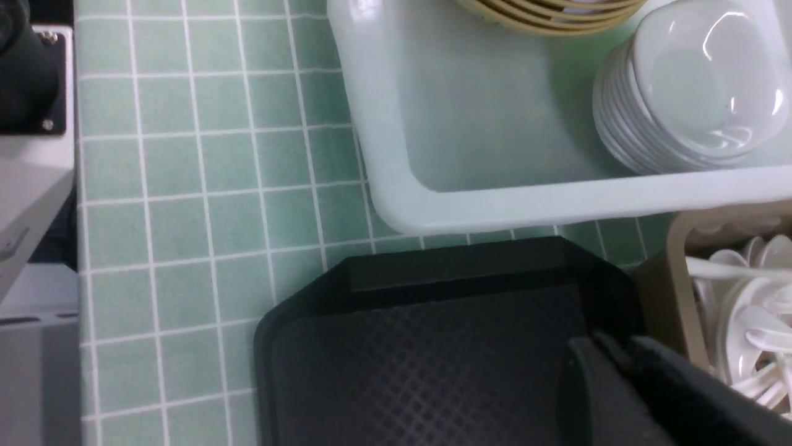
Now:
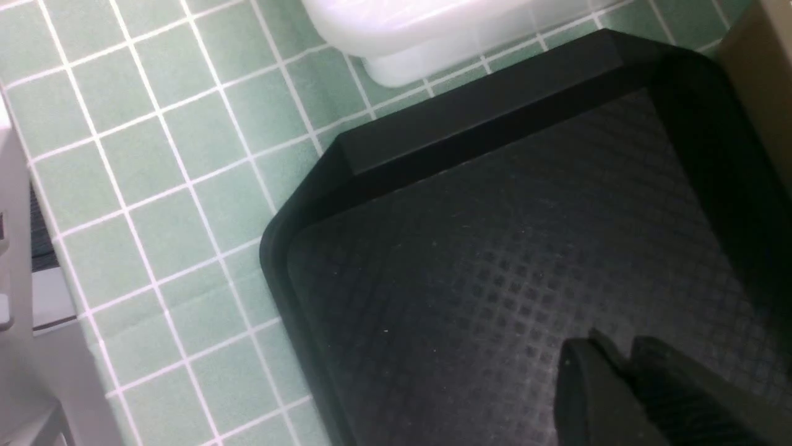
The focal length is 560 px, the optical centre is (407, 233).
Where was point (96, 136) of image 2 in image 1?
[146, 199]
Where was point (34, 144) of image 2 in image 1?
[92, 190]
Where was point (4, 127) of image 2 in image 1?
[66, 167]
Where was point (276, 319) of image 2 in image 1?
[250, 389]
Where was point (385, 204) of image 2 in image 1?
[364, 317]
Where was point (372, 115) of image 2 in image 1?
[373, 245]
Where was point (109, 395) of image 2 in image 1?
[87, 418]
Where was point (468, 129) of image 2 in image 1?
[444, 280]
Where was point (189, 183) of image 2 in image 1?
[212, 258]
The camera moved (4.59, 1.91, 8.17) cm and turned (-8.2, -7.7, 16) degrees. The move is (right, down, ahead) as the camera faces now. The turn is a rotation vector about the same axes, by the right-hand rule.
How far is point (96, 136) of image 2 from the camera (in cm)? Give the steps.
Match in image 1: (146, 199)
Lens distortion: small
With the camera's turn undone = (146, 199) rotated by (8.2, 7.7, -16) degrees = (220, 183)
Parallax in x = 220 - 96 = 124 px
Pixels from centre = 220 - 407 = -187 px
Depth = (focal length · move right - pixels from centre · move ahead) / parallax = (560 · 4.59 - (-187) · 8.17) / 124 = (2570.4 - (-1527.79)) / 124 = 4098.19 / 124 = 33.0 cm
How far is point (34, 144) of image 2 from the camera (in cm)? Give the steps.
Match in image 1: (92, 190)
Lens distortion: small
With the camera's turn undone = (92, 190) rotated by (8.2, 7.7, -16) degrees = (171, 189)
Parallax in x = 171 - 34 = 137 px
Pixels from centre = 171 - 407 = -236 px
Depth = (focal length · move right - pixels from centre · move ahead) / parallax = (560 · 4.59 - (-236) · 8.17) / 137 = (2570.4 - (-1928.12)) / 137 = 4498.52 / 137 = 32.8 cm
